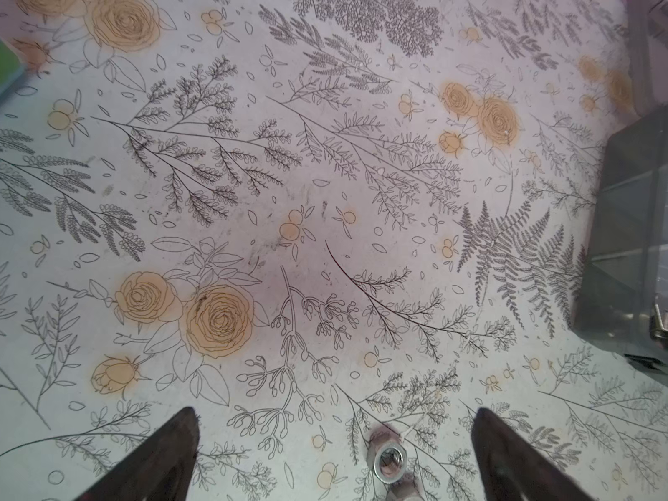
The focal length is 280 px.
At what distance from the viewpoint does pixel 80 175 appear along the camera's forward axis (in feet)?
0.53

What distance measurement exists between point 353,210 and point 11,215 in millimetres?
189

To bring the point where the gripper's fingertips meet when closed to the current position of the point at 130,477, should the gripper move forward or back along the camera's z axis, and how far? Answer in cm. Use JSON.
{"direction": "back", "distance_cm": 2.6}

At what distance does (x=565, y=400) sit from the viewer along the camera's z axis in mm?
214

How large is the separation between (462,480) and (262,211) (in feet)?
0.70

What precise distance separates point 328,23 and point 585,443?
0.36 metres

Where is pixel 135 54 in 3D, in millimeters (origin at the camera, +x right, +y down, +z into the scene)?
(-123, -113, 181)

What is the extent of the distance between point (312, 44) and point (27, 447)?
279mm

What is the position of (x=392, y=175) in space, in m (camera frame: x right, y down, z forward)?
(0.043, -0.051, 0.211)

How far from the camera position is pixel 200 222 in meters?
0.17

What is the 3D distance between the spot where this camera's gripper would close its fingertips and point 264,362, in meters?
0.09

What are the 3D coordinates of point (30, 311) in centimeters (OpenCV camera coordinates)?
(-15.6, 2.9, 14.4)

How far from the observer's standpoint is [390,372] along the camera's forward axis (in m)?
0.18

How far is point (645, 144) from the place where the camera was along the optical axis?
0.23 m

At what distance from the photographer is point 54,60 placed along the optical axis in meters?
0.17

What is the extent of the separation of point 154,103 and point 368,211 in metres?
0.15

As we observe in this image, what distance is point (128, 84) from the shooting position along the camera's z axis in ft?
0.58

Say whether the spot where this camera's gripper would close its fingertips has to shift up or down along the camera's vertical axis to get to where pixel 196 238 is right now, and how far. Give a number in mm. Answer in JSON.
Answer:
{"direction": "up", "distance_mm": 61}

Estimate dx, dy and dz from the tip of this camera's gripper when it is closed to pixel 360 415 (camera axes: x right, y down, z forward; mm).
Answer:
(17, 43, 82)

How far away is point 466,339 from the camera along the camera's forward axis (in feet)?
0.66

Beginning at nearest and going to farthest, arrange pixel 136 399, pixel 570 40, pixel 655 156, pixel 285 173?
pixel 136 399
pixel 285 173
pixel 655 156
pixel 570 40

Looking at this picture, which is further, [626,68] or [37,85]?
[626,68]

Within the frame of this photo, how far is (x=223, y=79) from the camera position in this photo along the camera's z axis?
0.629ft

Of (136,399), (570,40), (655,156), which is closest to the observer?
(136,399)

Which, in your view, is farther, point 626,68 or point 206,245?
point 626,68

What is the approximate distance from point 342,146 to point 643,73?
29.4 centimetres

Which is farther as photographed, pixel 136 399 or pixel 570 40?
pixel 570 40
